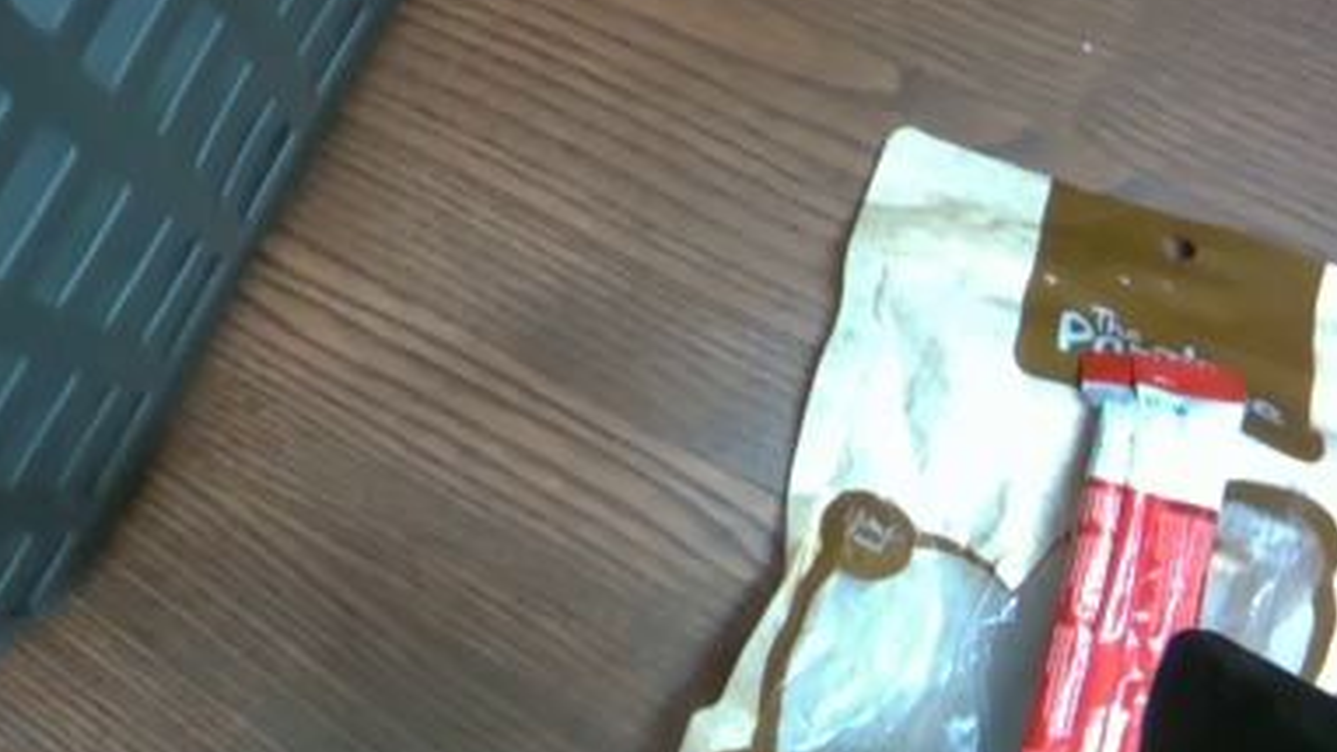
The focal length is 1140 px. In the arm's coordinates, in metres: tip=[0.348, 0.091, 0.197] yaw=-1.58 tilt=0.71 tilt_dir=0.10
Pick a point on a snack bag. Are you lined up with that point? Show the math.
Snack bag: at (1020, 274)
Going straight down, the gripper lands at: (593, 628)
Offset right in the image ≈ 0.110 m
Offset up in the image ≈ 0.089 m
Image right, in the arm's axes = (cos(yaw), sin(yaw)) = (cos(-1.58), sin(-1.58)) = (-0.009, -1.000)
Image up, in the arm's axes = (-sin(yaw), cos(yaw)) = (1.000, -0.009)
Move = offset right * image right + offset up * image up = 0.110 * (-0.009, -1.000) + 0.089 * (1.000, -0.009) = (0.088, -0.111) m
Goal = tip + move = (0.348, 0.091) + (0.088, -0.111) = (0.436, -0.020) m
Length of the move = sqrt(0.088^2 + (-0.111)^2) = 0.142 m
Lined up (within 0.02 m)? 0.142 >= 0.02, so no
